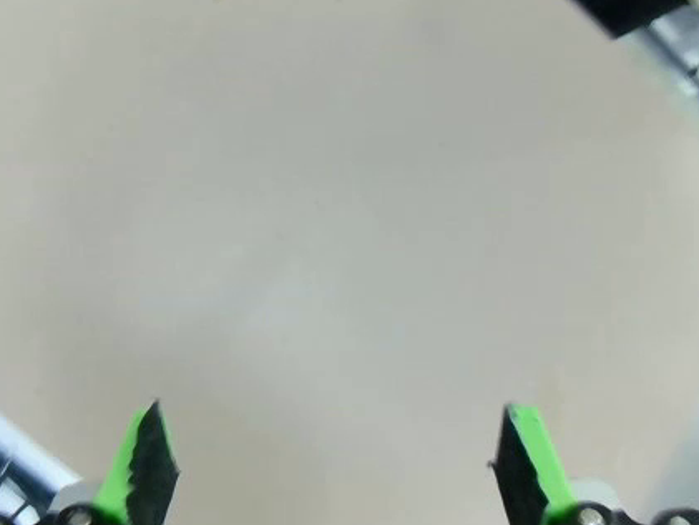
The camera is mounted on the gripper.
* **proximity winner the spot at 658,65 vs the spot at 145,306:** the spot at 145,306
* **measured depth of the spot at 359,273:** 0.443 m
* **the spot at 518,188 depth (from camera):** 0.488 m
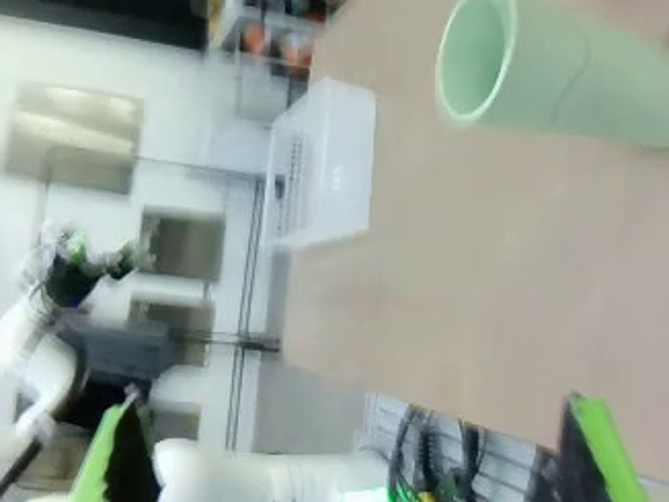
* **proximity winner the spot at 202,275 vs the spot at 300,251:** the spot at 300,251
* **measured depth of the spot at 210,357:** 4.395 m
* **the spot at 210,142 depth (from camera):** 4.293 m
